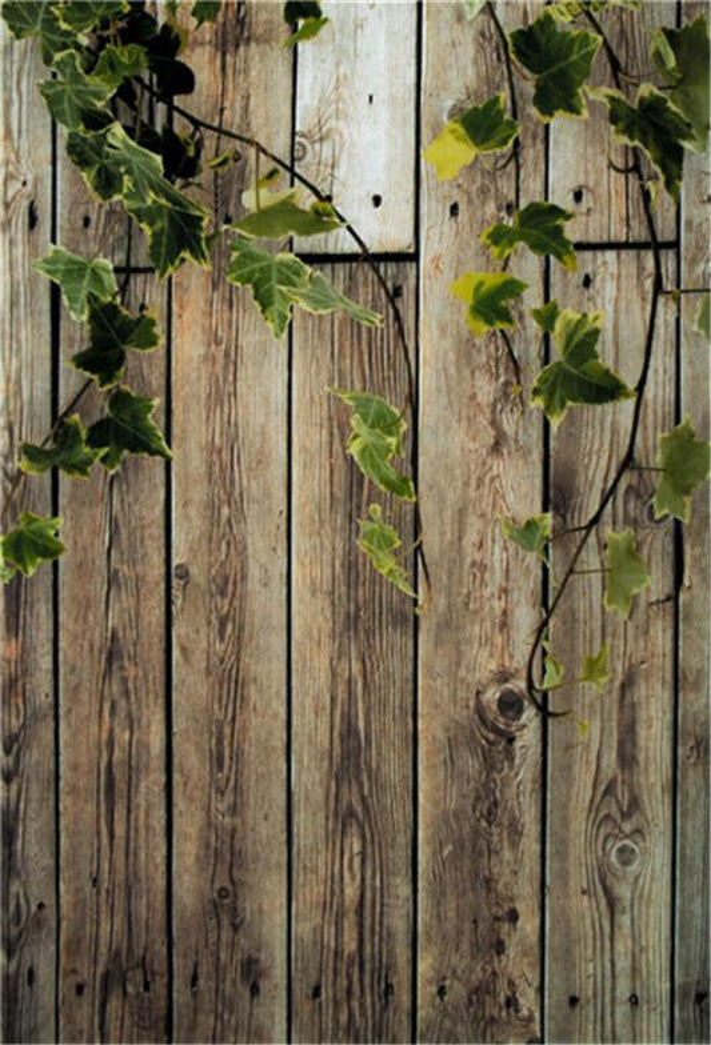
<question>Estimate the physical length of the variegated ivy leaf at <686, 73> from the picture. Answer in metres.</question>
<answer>roughly 0.09 meters</answer>
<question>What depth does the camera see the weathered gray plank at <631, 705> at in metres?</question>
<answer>roughly 1.35 meters</answer>
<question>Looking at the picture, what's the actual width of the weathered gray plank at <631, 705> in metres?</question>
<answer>roughly 0.09 meters</answer>
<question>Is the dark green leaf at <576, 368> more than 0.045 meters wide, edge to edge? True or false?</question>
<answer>true</answer>
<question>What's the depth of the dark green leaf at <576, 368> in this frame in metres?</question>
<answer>roughly 1.26 meters</answer>
